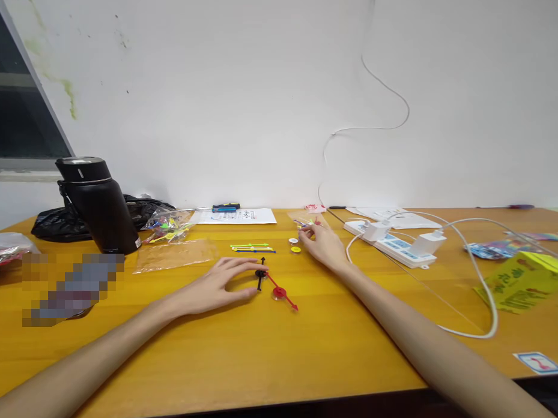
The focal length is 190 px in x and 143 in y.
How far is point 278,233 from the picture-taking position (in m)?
0.56

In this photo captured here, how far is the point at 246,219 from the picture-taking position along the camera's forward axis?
61.5 centimetres

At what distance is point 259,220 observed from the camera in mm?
617

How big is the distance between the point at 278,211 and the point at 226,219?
0.20m

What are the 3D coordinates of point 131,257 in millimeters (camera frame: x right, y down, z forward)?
(-329, 145, 376)

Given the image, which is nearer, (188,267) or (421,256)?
(188,267)

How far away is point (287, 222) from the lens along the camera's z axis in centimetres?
62.5

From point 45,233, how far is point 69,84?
0.49 meters

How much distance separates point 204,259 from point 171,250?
9.3cm

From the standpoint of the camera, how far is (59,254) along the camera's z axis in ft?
1.14

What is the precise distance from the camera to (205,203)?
66.9 centimetres

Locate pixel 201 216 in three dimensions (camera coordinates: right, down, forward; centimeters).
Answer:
(-26.3, 3.4, 60.5)

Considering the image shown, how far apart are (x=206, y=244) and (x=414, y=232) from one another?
0.62m

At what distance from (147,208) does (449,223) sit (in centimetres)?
72.9

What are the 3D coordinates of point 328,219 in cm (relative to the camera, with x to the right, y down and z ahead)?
(16.2, 4.9, 69.0)

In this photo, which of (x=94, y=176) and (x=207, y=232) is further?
(x=207, y=232)

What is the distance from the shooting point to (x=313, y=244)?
0.43m

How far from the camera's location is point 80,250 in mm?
386

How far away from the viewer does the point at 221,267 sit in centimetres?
33.6

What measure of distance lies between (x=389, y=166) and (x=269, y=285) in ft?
2.17
